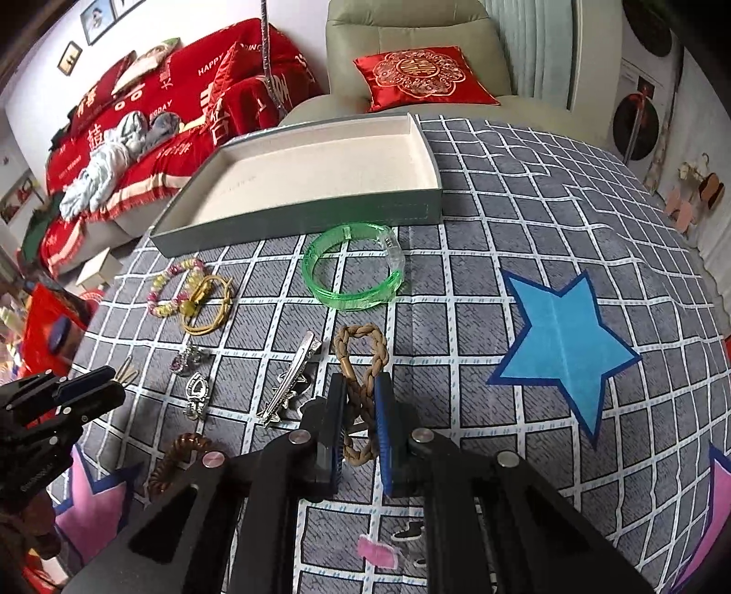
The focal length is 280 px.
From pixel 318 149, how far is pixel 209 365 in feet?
0.998

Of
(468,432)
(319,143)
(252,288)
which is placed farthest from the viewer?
(319,143)

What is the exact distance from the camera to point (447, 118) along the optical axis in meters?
0.355

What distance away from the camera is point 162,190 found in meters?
0.865

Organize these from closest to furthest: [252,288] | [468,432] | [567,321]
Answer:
[468,432], [567,321], [252,288]

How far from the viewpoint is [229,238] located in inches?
9.39

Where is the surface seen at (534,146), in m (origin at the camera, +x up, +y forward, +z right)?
(0.242, 0.298, 0.259)

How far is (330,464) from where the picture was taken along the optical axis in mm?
66

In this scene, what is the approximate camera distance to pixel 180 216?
0.277m

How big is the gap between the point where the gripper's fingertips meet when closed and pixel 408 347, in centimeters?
5.0

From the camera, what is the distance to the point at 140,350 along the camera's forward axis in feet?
0.646

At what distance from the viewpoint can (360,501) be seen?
0.122m

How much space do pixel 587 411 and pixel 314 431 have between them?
0.539 ft

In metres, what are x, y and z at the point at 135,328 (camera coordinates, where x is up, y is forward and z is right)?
(-0.016, 0.215, -0.221)

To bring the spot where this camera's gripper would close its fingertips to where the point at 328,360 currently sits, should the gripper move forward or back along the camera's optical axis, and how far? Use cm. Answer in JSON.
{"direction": "forward", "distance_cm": 4.1}

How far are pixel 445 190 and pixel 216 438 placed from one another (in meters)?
0.284

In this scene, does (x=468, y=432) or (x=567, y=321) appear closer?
(x=468, y=432)

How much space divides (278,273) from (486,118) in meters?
0.718

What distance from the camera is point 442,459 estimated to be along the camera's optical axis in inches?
2.50

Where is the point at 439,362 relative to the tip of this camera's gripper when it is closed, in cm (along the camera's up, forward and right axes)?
(0.7, 3.0, 4.7)

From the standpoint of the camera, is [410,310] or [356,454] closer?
[356,454]

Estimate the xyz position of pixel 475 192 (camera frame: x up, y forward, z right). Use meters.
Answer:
(0.119, 0.242, 0.116)

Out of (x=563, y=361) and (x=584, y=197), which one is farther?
(x=584, y=197)

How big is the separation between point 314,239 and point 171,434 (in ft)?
0.630

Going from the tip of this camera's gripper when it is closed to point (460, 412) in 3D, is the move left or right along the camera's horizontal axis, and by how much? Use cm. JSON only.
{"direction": "right", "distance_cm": 5.5}

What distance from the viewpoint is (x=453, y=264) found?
0.197 m

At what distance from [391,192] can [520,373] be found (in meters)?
0.155
